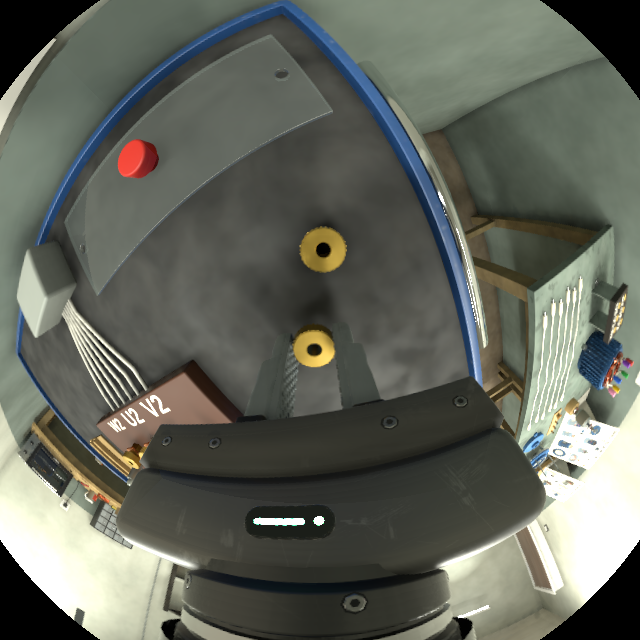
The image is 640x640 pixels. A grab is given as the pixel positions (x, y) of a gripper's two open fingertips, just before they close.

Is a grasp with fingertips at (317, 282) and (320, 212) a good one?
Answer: Yes

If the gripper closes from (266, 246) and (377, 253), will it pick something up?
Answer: Yes

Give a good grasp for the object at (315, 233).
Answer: [[285, 259], [360, 238]]

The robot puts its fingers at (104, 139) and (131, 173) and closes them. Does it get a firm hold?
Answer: No

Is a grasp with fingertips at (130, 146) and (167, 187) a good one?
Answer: Yes

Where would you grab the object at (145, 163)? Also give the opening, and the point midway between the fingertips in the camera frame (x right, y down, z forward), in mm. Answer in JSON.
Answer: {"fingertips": [[138, 193], [162, 131]], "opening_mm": 47, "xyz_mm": [-117, -109, 104]}

